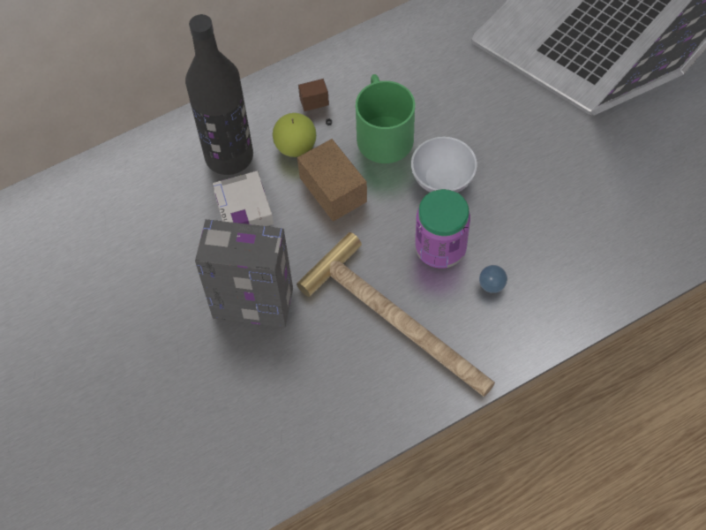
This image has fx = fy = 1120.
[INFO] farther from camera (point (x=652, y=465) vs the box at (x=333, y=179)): point (x=652, y=465)
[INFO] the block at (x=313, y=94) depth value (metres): 1.7
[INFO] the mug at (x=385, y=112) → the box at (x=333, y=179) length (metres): 0.2
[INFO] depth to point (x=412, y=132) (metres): 1.7
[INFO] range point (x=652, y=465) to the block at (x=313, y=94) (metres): 1.2
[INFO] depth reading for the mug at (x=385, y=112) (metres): 1.7
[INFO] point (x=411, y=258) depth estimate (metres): 1.6
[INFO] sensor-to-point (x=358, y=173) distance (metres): 1.6
